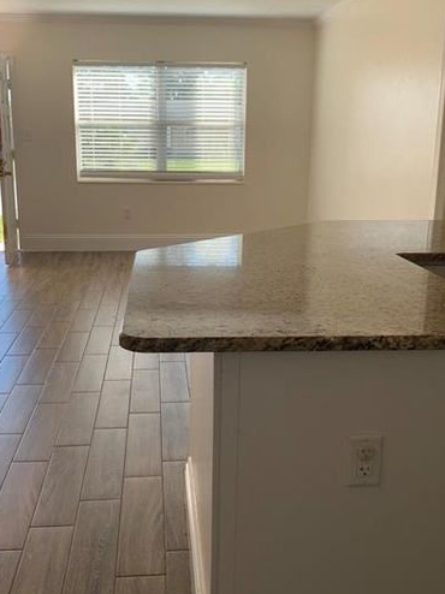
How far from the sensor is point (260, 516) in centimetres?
137

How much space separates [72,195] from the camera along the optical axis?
22.6 feet

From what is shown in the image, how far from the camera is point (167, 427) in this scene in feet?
9.58

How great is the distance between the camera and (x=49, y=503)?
7.59 feet

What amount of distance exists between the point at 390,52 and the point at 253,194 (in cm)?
272

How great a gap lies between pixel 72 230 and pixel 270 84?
105 inches

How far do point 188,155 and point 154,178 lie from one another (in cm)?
45

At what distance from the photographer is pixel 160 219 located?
7082mm

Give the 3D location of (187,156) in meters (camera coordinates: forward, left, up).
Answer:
(6.99, 0.39, 1.54)

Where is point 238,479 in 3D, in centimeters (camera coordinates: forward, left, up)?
(134, -3, -38)

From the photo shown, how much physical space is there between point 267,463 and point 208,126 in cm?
602

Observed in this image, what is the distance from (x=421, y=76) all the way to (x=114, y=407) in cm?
280

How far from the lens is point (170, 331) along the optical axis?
1216 mm

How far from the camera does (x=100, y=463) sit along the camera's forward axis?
2.61 metres

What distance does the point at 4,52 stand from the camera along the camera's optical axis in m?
6.50

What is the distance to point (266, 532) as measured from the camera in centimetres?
138

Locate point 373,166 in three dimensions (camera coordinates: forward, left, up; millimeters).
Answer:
(5034, -1187, 1027)

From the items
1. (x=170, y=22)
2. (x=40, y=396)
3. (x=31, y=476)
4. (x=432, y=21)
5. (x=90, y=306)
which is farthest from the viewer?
(x=170, y=22)

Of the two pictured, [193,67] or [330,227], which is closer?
[330,227]

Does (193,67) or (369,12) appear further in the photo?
(193,67)

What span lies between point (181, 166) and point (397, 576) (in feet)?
19.6

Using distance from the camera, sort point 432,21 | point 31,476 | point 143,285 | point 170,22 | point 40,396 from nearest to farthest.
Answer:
point 143,285 → point 31,476 → point 40,396 → point 432,21 → point 170,22

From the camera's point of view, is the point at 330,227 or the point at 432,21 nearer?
the point at 330,227
